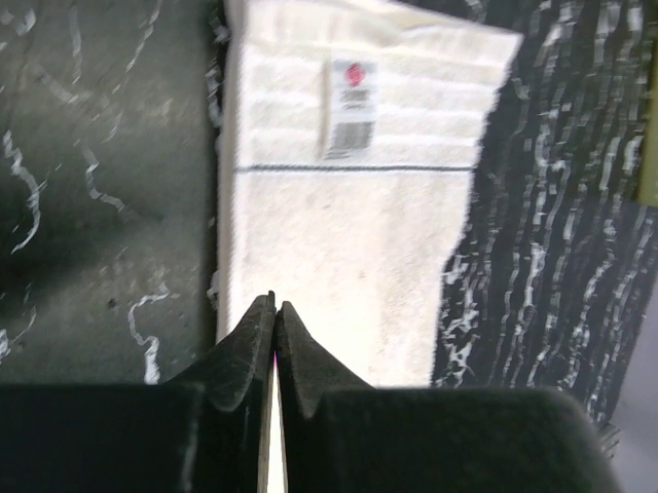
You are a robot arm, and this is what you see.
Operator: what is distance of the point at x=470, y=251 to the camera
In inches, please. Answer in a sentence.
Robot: The z-distance from the camera to the point at x=470, y=251 is 13.5 inches.
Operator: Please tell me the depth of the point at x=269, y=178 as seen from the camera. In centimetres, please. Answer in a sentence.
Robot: The estimated depth of the point at x=269, y=178 from the camera is 19.0 centimetres.
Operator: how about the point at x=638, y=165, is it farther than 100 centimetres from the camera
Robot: no
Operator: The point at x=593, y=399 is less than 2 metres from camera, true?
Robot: yes
